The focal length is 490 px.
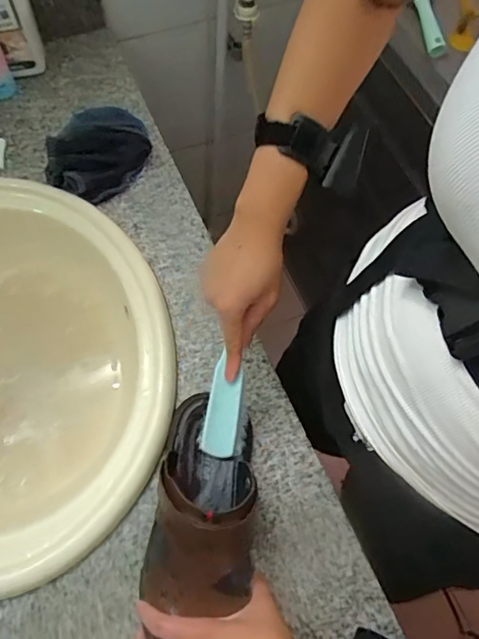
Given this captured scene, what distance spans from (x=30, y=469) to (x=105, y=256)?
29.5 centimetres

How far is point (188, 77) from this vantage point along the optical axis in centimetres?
98.8

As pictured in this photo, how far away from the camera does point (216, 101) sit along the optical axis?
1.086 metres

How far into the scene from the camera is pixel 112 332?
666 mm

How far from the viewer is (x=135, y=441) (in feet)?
1.796

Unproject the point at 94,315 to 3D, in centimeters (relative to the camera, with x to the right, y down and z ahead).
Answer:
(-20.7, -0.5, 67.5)

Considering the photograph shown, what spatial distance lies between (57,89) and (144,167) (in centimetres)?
21.3

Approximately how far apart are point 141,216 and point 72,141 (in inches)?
5.37

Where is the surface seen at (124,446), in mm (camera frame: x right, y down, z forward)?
(-133, 145, 548)

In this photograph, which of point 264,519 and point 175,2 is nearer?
point 264,519

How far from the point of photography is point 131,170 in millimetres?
687

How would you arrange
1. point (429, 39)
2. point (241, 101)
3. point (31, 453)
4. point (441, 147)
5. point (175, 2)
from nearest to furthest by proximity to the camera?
point (441, 147) → point (31, 453) → point (429, 39) → point (175, 2) → point (241, 101)

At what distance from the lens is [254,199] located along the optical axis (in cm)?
46.9

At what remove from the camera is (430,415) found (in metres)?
0.345

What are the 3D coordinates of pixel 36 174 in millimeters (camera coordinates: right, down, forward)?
(-296, -211, 694)

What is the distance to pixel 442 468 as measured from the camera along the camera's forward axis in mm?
353

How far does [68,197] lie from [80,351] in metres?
0.217

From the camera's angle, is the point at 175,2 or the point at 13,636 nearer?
the point at 13,636

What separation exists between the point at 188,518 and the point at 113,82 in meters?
0.675

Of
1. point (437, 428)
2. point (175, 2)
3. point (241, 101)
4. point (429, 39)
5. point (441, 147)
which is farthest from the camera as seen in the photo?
point (241, 101)

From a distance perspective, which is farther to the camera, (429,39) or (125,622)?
(429,39)

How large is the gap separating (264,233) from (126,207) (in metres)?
0.291

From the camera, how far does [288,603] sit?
19.17 inches
